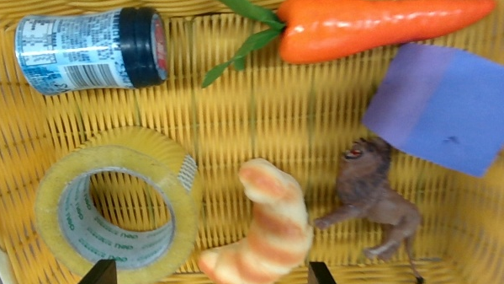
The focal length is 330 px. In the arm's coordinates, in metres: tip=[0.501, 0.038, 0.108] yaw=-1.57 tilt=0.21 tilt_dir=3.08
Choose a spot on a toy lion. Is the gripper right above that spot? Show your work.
Toy lion: pixel (377, 200)
Spot straight below the gripper: (223, 181)
Error right in the image ≈ 0.113 m
Error up in the image ≈ -0.002 m
Image right, in the arm's axes = (cos(yaw), sin(yaw)) = (cos(-1.57), sin(-1.57)) = (0.001, -1.000)
Image up, in the arm's axes = (-sin(yaw), cos(yaw)) = (1.000, 0.001)
Move = error right · image right + error up · image up = 0.113 · (0.001, -1.000) + (-0.002) · (1.000, 0.001) = (-0.002, -0.113) m
New position = tip + move = (0.501, 0.038) + (-0.002, -0.113) = (0.499, -0.075) m
Length of the move = √((-0.002)² + (-0.113)²) = 0.113 m
Lined up (within 0.02 m)? 0.113 ≥ 0.02, so no
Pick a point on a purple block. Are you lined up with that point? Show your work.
Purple block: pixel (437, 107)
Spot straight below the gripper: (223, 181)
Error right in the image ≈ 0.126 m
Error up in the image ≈ 0.072 m
Image right, in the arm's axes = (cos(yaw), sin(yaw)) = (cos(-1.57), sin(-1.57)) = (0.001, -1.000)
Image up, in the arm's axes = (-sin(yaw), cos(yaw)) = (1.000, 0.001)
Move = error right · image right + error up · image up = 0.126 · (0.001, -1.000) + 0.072 · (1.000, 0.001) = (0.072, -0.126) m
New position = tip + move = (0.501, 0.038) + (0.072, -0.126) = (0.573, -0.088) m
Length of the move = √(0.072² + (-0.126)²) = 0.145 m
Lined up (within 0.02 m)? 0.145 ≥ 0.02, so no
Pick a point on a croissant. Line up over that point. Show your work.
Croissant: pixel (263, 229)
Spot straight below the gripper: (223, 181)
Error right in the image ≈ 0.031 m
Error up in the image ≈ -0.027 m
Image right, in the arm's axes = (cos(yaw), sin(yaw)) = (cos(-1.57), sin(-1.57)) = (0.001, -1.000)
Image up, in the arm's axes = (-sin(yaw), cos(yaw)) = (1.000, 0.001)
Move = error right · image right + error up · image up = 0.031 · (0.001, -1.000) + (-0.027) · (1.000, 0.001) = (-0.027, -0.031) m
New position = tip + move = (0.501, 0.038) + (-0.027, -0.031) = (0.474, 0.007) m
Length of the move = √((-0.027)² + (-0.031)²) = 0.041 m
Lined up to begin with (within 0.02 m)? 0.041 ≥ 0.02, so no
